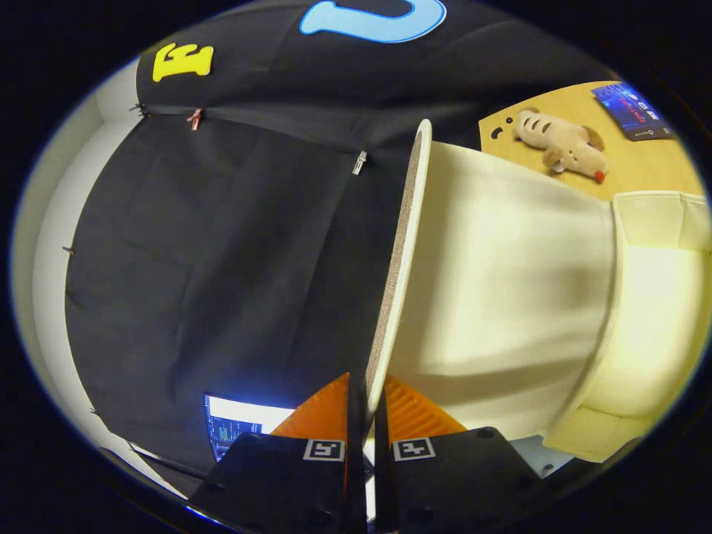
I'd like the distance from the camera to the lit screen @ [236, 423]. 51.7 centimeters
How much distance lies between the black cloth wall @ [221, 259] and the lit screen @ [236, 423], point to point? 59.0 centimeters
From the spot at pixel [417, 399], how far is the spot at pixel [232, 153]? 93.9 centimeters
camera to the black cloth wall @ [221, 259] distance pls 69.8 centimeters
